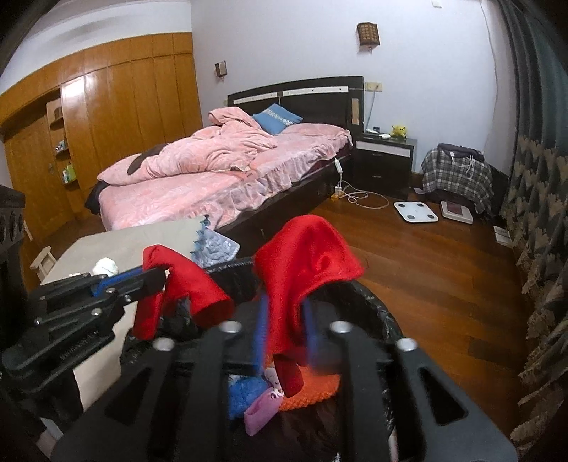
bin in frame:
Yes.
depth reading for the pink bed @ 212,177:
40 inches.
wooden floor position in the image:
443,284
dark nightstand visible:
Yes.
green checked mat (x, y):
Not in this picture.
